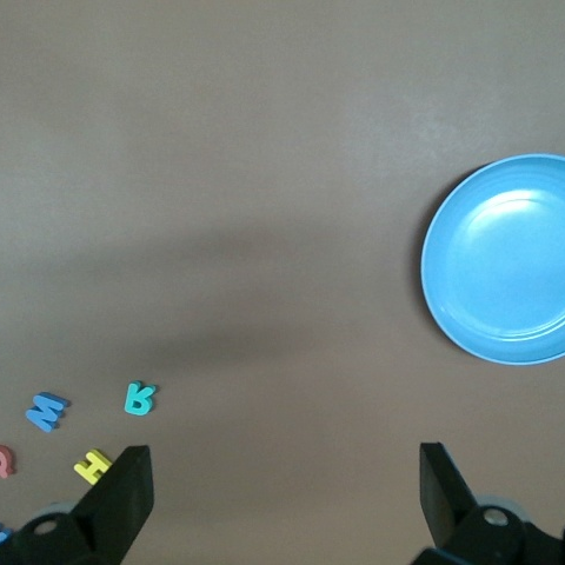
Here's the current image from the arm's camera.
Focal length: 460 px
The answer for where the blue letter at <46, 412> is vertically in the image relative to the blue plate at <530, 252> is down.
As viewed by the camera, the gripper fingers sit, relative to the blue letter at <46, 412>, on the right.
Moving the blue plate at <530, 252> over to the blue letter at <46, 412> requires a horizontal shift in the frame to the left.
